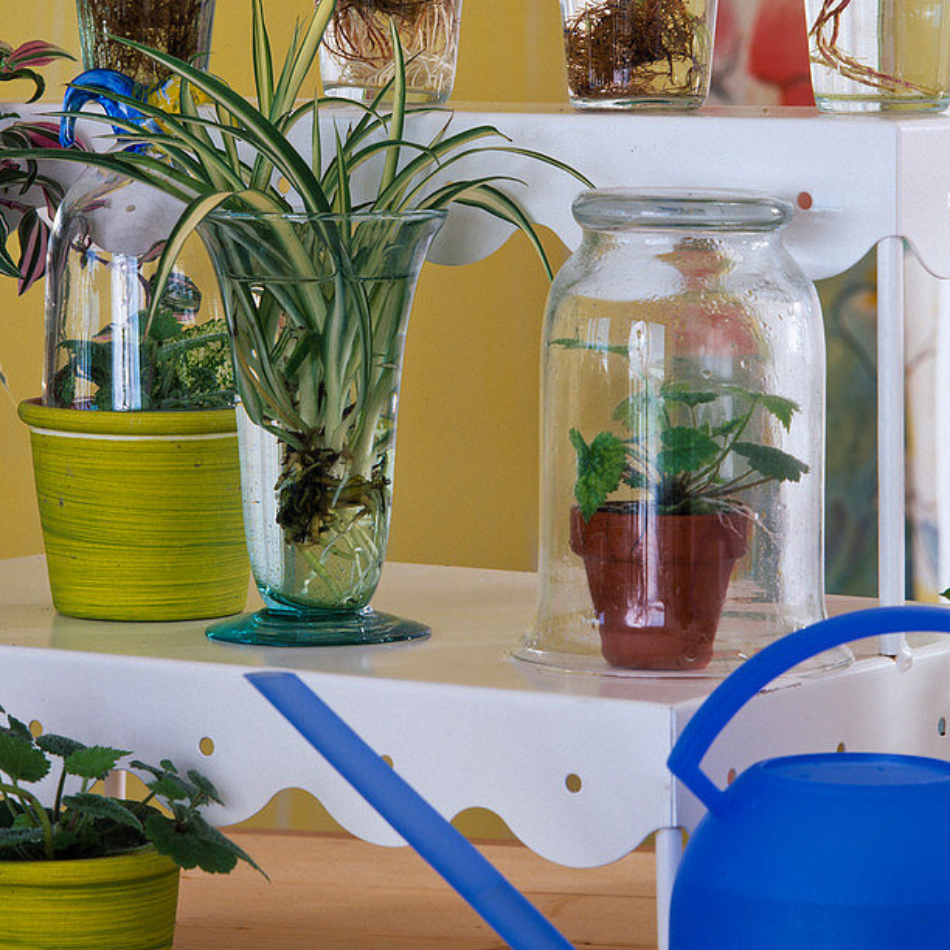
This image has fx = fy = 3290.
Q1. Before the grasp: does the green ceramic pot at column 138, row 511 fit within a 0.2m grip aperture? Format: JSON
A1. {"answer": true}

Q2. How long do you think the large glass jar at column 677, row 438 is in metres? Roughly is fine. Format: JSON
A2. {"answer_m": 0.2}

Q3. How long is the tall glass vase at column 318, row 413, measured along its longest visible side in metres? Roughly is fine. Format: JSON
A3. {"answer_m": 0.2}

